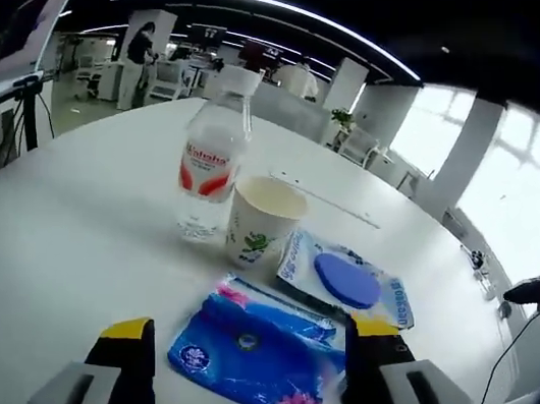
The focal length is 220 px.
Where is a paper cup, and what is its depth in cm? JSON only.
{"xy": [264, 221], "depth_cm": 17.8}
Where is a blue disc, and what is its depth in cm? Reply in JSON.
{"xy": [345, 280], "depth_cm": 24.7}
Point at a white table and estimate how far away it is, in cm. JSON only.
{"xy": [70, 219], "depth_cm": 18.1}
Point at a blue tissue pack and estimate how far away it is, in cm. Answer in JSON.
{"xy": [254, 346], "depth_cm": 14.7}
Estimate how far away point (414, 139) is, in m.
2.806
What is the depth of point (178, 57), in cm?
213.7
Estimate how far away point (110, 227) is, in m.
0.199
